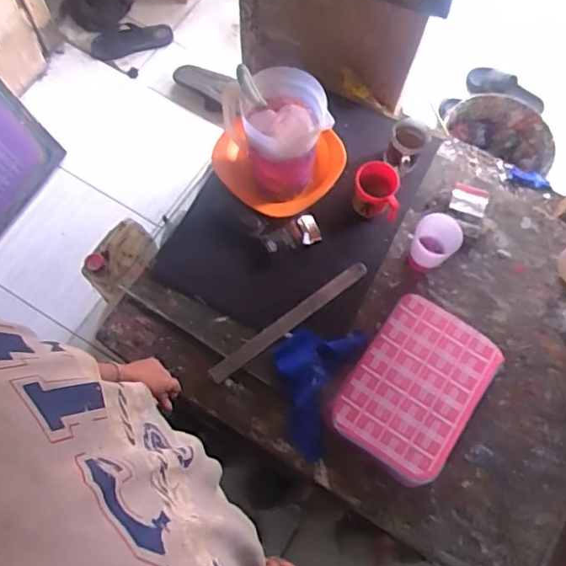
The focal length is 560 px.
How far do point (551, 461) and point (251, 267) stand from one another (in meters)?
0.613

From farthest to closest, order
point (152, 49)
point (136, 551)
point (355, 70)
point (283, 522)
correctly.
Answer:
point (152, 49) → point (283, 522) → point (355, 70) → point (136, 551)

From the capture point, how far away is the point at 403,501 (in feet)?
2.967

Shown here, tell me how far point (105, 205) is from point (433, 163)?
1.188 m

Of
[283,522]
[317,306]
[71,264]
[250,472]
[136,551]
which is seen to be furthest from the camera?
[71,264]

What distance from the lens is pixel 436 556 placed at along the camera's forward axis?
0.883 m

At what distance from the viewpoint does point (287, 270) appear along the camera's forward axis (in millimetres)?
1017

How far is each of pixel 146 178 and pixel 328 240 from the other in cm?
139.6

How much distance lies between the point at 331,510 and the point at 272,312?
78.3 centimetres

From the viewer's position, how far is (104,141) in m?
2.267

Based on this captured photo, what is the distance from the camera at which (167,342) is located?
3.261ft

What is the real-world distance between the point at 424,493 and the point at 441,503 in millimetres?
30

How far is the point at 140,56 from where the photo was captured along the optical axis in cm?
218.1

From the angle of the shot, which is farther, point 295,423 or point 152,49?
point 152,49

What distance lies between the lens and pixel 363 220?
3.497 feet

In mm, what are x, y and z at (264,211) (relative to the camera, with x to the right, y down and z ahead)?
(-35, -136, 1075)

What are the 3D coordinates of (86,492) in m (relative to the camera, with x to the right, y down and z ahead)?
(-0.096, 0.102, 0.272)

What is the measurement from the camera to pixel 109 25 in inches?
89.46

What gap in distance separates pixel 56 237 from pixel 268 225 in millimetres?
1109

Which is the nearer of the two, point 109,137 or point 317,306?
point 317,306

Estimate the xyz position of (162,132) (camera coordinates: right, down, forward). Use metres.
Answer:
(-0.459, -0.574, 2.153)

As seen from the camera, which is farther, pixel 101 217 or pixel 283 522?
pixel 101 217

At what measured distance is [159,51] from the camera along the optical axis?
219.2cm
